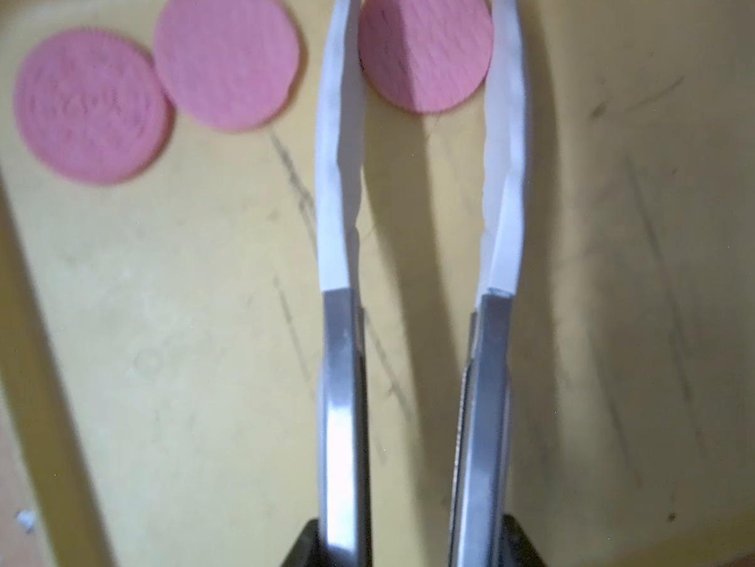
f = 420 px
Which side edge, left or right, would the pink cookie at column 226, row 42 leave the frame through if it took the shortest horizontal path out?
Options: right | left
left
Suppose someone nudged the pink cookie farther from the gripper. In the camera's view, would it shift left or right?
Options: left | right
left
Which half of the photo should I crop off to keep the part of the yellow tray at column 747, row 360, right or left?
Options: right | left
left
